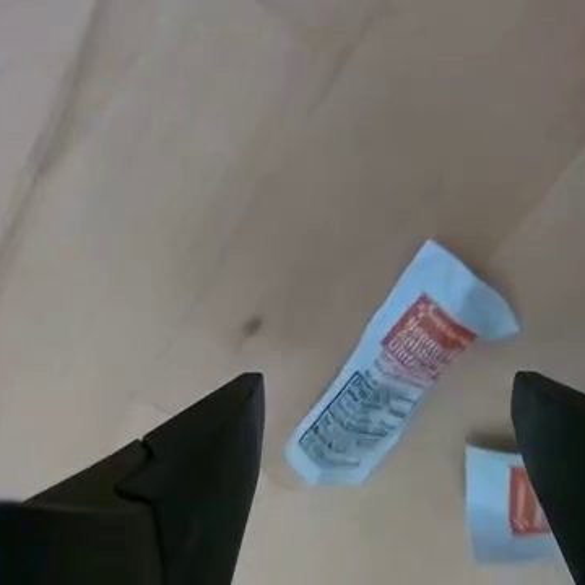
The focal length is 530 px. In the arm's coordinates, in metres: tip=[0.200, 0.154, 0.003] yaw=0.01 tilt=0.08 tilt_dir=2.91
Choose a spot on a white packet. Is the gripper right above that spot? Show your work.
White packet: at (397, 390)
Going straight down, the gripper lands at: (386, 356)
Gap right in the image ≈ 0.003 m
Gap up in the image ≈ -0.009 m
Image right, in the arm's axes = (cos(yaw), sin(yaw)) = (cos(0.01), sin(0.01)) = (1.000, 0.010)
Image up, in the arm's axes = (-sin(yaw), cos(yaw)) = (-0.010, 1.000)
Move = gap right × image right + gap up × image up = 0.003 × (1.000, 0.010) + (-0.009) × (-0.010, 1.000) = (0.003, -0.009) m
Target = tip + move = (0.200, 0.154) + (0.003, -0.009) = (0.203, 0.145) m
Distance to move = √(0.003² + (-0.009)²) = 0.009 m
Lined up (within 0.02 m)? 0.009 < 0.02, so yes
